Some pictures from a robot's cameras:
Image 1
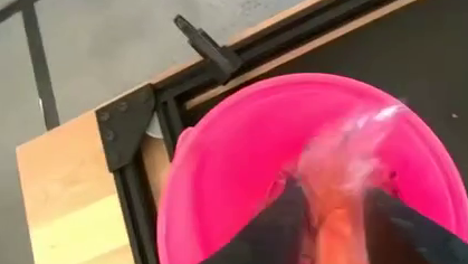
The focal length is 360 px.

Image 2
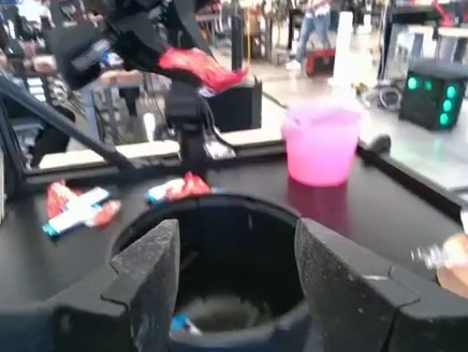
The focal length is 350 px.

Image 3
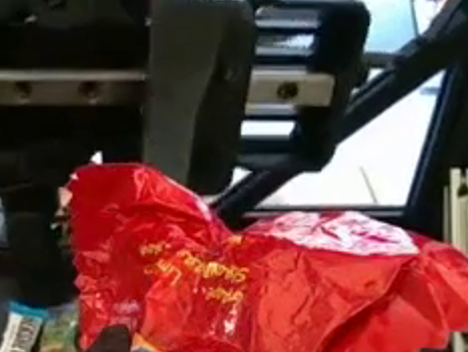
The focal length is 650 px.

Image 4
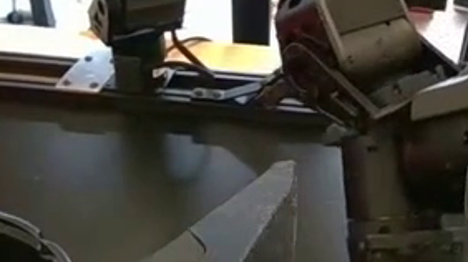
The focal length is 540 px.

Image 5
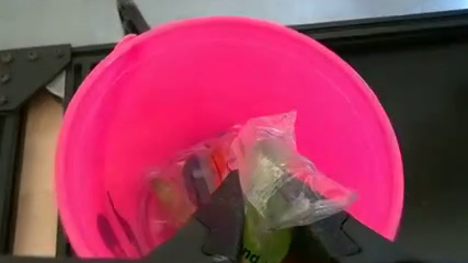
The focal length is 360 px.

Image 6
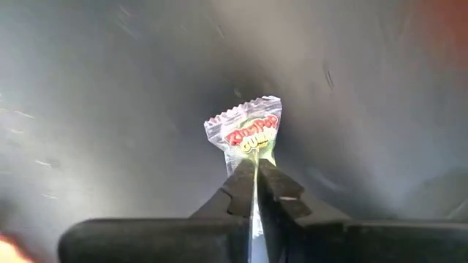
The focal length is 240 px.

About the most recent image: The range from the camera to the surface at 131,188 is 15.0cm.
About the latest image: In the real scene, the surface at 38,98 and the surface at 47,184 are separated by 5.6cm, point to point.
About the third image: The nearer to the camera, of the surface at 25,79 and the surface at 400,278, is the surface at 400,278.
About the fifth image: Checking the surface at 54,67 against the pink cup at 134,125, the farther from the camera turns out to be the surface at 54,67.
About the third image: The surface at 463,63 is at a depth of 52.4cm.
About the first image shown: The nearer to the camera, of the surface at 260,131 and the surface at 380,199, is the surface at 380,199.
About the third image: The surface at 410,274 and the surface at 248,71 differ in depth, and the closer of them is the surface at 410,274.
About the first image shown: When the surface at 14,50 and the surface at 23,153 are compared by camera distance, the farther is the surface at 14,50.
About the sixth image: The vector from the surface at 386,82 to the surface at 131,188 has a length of 16.2cm.
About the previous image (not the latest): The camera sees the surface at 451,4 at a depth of 165.2cm.
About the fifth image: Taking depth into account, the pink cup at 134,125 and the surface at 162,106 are 1.9cm apart.
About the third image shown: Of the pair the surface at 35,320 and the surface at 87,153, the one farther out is the surface at 35,320.
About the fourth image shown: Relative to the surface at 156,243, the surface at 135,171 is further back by 7.1cm.
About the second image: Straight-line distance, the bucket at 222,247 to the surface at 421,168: 265.3cm.
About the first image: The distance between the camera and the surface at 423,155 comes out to 14.8cm.
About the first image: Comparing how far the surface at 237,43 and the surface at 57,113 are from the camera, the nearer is the surface at 237,43.
